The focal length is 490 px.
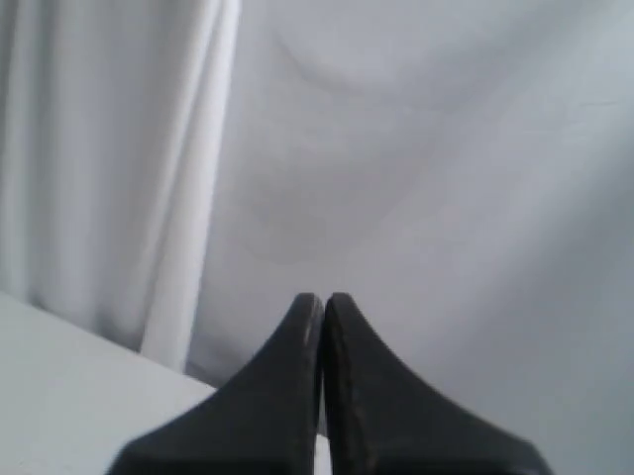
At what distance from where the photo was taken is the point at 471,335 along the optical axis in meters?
0.654

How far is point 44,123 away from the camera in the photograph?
2.778 ft

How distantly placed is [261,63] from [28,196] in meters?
0.552

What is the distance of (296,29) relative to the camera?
2.164 feet

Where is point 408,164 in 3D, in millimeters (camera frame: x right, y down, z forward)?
(121, -69, 635)

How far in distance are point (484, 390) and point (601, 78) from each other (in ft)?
1.350

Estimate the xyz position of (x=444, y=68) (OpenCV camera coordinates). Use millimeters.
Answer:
(154, -179, 590)

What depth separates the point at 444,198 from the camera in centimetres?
62.6

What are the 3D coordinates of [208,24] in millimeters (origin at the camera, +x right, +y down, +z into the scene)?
(-148, -266, 675)

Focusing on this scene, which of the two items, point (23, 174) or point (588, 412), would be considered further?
point (23, 174)

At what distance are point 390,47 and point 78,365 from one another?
2.223ft

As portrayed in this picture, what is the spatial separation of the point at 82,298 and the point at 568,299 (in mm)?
817

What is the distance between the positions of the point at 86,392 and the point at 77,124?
0.429 metres

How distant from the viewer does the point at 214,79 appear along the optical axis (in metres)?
0.704

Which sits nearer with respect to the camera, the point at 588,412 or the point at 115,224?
the point at 588,412

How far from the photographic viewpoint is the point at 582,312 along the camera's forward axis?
0.589 metres

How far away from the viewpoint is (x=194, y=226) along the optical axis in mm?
771

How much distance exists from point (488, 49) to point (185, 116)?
1.391 ft

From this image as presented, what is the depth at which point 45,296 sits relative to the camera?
966mm

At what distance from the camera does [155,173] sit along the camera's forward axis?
0.763 metres
